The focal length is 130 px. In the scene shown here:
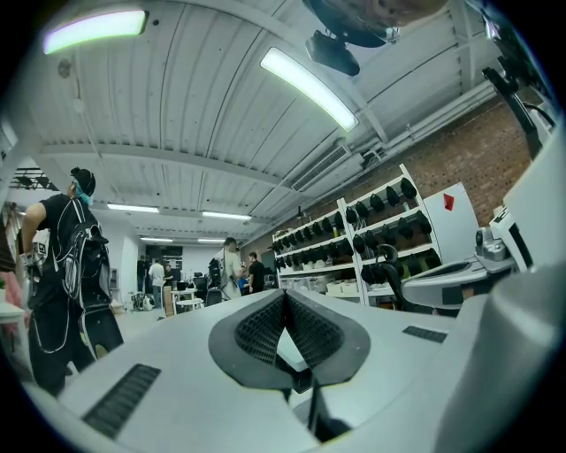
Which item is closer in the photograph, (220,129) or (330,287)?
(220,129)

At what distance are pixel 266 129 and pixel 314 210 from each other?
2.186m

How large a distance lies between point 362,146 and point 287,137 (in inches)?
50.49

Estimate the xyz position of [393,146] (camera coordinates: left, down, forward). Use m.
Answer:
(-1.804, -1.243, 1.589)

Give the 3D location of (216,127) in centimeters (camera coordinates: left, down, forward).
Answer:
(89.6, -131.1, 148.6)

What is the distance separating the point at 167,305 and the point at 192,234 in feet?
8.558

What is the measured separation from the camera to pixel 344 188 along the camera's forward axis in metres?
2.701

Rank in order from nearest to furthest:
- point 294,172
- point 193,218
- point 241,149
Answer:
point 241,149 < point 294,172 < point 193,218

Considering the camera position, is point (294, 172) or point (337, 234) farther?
point (294, 172)

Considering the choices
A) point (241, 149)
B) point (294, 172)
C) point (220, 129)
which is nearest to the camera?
point (220, 129)

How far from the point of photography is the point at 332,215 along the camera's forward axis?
216.2cm

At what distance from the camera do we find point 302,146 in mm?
2070

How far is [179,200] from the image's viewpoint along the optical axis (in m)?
2.865

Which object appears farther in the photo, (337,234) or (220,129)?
(337,234)

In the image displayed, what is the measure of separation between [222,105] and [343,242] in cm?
245.5

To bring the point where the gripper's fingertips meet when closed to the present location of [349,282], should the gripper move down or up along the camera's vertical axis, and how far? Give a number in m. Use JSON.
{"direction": "down", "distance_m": 0.868}

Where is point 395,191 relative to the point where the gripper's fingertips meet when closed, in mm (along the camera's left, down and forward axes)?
(-1471, -469, 1289)

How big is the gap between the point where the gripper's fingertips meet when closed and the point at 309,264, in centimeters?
258.0

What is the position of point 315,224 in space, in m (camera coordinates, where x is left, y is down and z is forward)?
(-0.605, 0.014, 2.370)

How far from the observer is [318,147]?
6.596 ft

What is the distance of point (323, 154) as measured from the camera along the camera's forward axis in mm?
2250

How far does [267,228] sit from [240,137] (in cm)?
341.7

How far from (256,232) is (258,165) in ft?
10.466

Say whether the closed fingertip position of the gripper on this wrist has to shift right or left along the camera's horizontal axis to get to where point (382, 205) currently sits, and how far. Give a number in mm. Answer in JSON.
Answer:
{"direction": "right", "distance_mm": 1321}

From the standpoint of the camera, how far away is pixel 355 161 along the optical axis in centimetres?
203.2

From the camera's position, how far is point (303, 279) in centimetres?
256.5

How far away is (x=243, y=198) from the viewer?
3384 mm
